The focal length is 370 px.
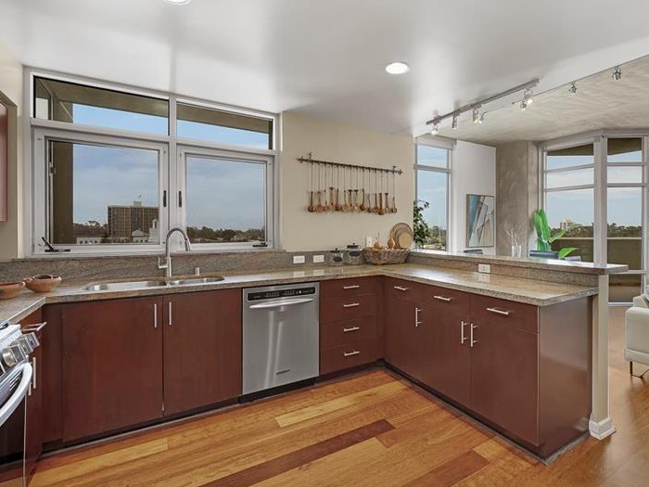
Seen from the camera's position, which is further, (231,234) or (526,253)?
(526,253)

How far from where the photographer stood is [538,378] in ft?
6.40

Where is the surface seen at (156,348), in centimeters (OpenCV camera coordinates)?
(-107, 67, 252)

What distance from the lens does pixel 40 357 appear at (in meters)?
2.20

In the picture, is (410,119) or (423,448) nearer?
(423,448)

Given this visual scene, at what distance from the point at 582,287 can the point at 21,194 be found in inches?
151

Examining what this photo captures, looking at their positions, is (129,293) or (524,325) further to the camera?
(129,293)

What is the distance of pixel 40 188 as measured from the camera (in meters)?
2.94

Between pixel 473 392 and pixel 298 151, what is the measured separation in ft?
8.78

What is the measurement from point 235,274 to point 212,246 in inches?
17.6

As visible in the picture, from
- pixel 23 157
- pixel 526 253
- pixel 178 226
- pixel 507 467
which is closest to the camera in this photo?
pixel 507 467

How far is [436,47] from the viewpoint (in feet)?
7.58

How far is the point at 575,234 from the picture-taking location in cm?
614

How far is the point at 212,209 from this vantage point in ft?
11.6

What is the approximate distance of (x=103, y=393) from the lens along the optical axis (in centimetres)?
239

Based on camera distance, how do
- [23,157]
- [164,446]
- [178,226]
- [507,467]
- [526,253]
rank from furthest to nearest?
[526,253], [178,226], [23,157], [164,446], [507,467]

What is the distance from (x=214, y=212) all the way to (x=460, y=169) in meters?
4.36

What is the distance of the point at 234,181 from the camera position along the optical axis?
3.62 metres

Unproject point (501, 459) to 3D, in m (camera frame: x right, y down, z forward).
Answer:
(1.01, 1.22, 2.03)

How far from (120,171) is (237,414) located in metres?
2.14

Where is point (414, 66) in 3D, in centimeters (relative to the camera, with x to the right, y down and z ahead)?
(67, -129, 259)

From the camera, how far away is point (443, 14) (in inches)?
76.6

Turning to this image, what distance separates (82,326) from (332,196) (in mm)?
2434
